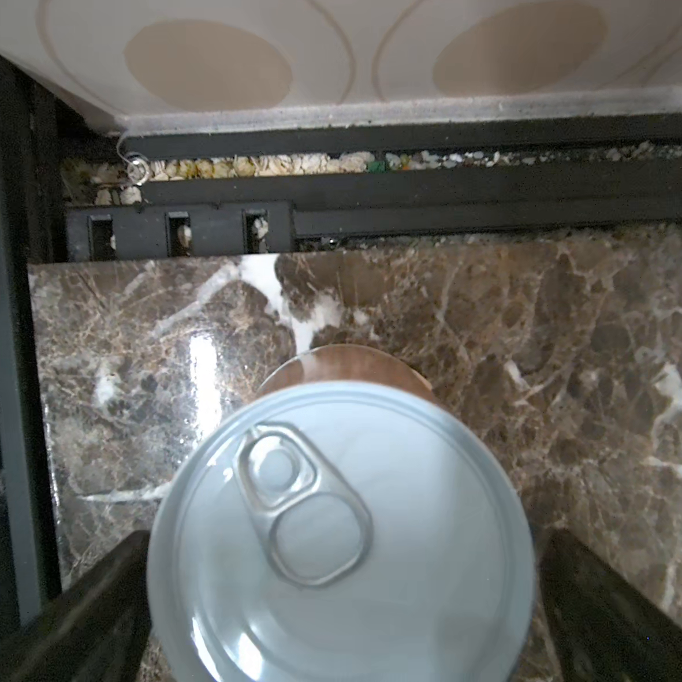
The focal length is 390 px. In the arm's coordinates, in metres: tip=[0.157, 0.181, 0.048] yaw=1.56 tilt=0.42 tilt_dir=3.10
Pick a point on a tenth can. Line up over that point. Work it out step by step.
Tenth can: at (339, 498)
Going straight down, the gripper lands at: (343, 560)
Offset right in the image ≈ -0.001 m
Offset up in the image ≈ 0.022 m
Image right, in the arm's axes = (cos(yaw), sin(yaw)) = (cos(1.56), sin(1.56)) = (0.011, 1.000)
Image up, in the arm's axes = (-sin(yaw), cos(yaw)) = (-1.000, 0.011)
Move = offset right × image right + offset up × image up = -0.001 × (0.011, 1.000) + 0.022 × (-1.000, 0.011) = (-0.022, -0.001) m
Target = tip + move = (0.157, 0.181) + (-0.022, -0.001) = (0.135, 0.180) m
Length of the move = √((-0.022)² + (-0.001)²) = 0.022 m
Lined up to begin with (within 0.02 m)? 0.022 ≥ 0.02, so no
